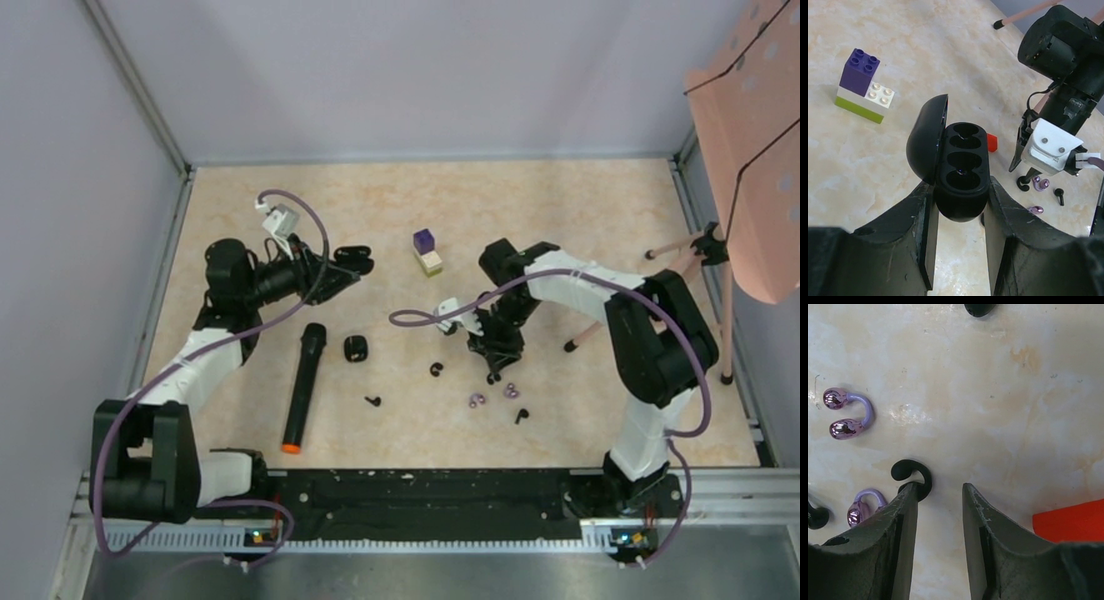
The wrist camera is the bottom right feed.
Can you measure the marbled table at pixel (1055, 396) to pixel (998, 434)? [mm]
Around 34mm
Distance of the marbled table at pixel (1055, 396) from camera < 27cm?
Yes
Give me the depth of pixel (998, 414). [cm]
Around 14.0cm
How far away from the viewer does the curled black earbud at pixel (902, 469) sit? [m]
Around 0.156m
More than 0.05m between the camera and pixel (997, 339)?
Yes
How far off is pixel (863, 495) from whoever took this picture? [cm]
Around 17.6cm
